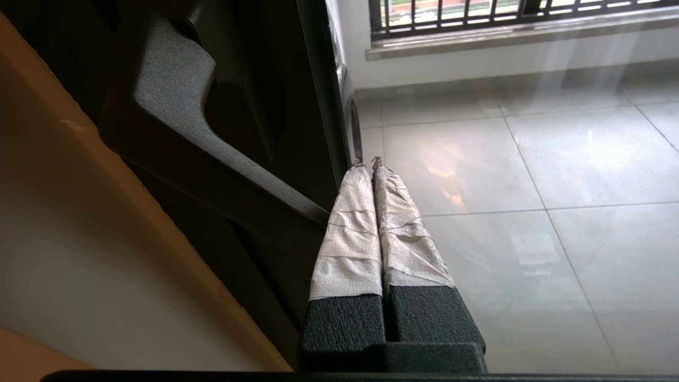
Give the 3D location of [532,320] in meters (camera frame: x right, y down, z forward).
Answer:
(0.589, 0.377, 1.039)

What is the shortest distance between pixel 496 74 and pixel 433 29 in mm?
383

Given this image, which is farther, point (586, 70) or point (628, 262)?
point (586, 70)

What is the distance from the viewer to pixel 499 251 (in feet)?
3.938

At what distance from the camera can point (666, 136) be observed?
4.693 ft

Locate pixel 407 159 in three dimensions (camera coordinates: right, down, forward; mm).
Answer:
(308, -165, 1549)

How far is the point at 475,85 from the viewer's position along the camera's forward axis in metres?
1.767

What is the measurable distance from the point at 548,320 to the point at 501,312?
0.435ft

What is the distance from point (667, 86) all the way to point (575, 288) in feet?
4.136

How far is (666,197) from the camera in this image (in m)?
1.244

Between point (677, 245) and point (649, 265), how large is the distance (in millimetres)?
138

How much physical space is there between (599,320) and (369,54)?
1364 millimetres

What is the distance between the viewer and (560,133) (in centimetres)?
151.4

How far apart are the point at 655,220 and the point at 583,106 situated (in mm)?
644

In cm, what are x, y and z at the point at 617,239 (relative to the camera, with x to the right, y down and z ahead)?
(95.1, 14.6, 116.4)

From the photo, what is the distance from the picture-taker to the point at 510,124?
62.65 inches

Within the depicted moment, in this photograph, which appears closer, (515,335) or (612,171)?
(515,335)

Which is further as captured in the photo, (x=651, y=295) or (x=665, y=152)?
(x=665, y=152)

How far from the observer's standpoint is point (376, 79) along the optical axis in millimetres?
1719

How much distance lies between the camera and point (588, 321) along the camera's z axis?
1.014 metres

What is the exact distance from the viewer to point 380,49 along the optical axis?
1.643 m
